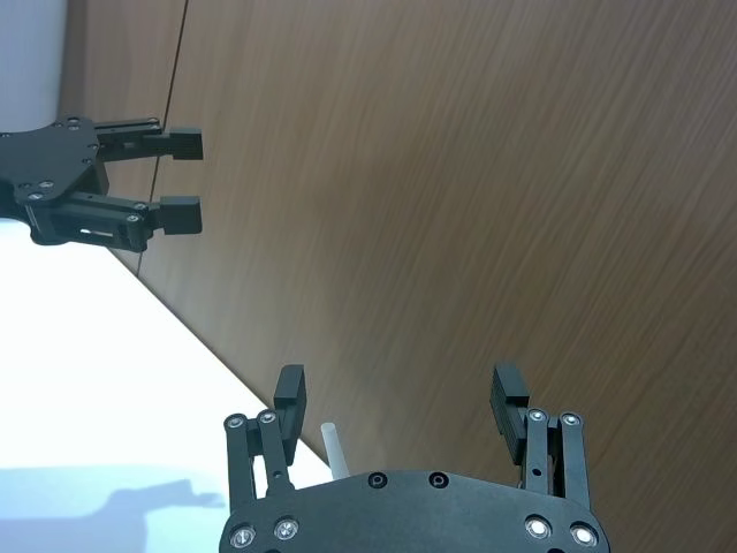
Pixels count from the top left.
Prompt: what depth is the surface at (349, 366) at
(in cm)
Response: 46.5cm

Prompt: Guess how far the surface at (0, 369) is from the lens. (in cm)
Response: 45.8cm

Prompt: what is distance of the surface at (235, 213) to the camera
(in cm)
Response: 55.0cm

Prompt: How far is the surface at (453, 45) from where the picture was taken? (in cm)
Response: 36.5cm

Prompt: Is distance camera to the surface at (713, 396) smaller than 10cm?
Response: No

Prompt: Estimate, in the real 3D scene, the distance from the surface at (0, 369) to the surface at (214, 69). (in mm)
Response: 404mm

